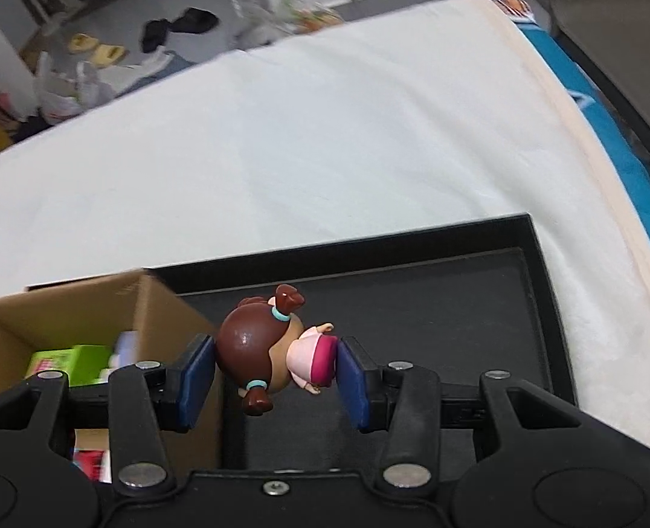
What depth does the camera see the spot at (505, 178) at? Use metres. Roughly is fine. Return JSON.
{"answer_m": 0.31}
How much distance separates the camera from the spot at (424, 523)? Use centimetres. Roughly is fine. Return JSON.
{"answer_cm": 5}
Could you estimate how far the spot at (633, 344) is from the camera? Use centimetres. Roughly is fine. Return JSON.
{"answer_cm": 21}
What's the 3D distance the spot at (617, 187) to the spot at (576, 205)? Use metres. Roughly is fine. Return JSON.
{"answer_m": 0.04}
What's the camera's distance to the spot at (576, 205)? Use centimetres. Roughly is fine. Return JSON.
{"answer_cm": 28}
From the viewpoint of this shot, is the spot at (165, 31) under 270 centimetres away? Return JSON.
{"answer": true}
